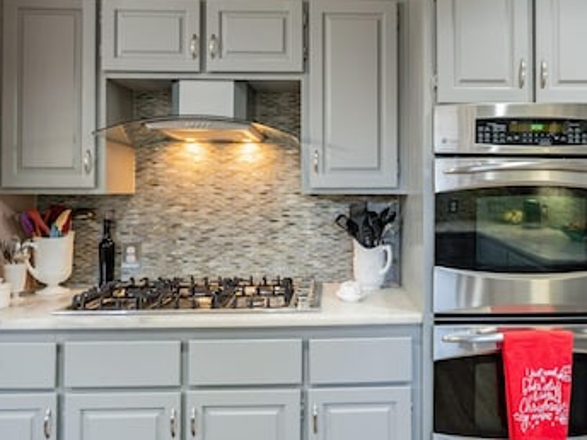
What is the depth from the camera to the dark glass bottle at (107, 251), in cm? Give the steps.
Opposite edges: (107, 217), (107, 283)
Real span across the line of sight ≈ 30.2 cm
Span in the image = 283 − 217 = 66 px
Focal length ≈ 580 px
Distance from the camera = focal length × real span / span in the image = 580 × 30.2 / 66 = 265.4 cm
